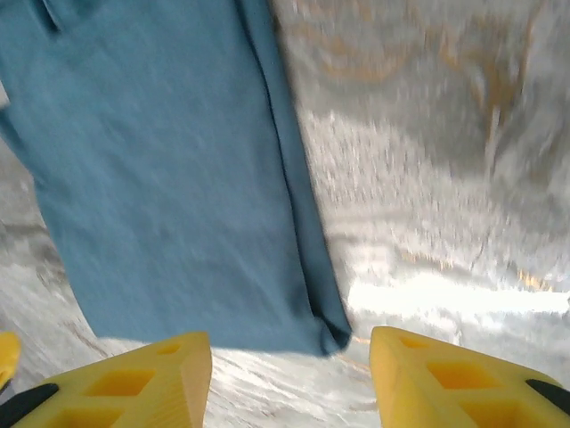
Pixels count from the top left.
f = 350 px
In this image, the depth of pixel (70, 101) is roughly 22 cm.
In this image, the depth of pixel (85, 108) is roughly 22 cm.
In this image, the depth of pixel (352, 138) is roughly 14 cm.
